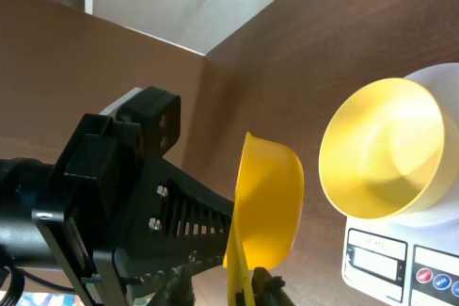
[request] Right or left: which way to slide the gripper toward the scale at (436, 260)?
[reply] Right, as far as I can tell.
[request] What is the separation between the fingertips and the red button?
[reply] 0.241 m.
[request] What's the camera's distance to the scale?
[reply] Depth: 0.249 m.
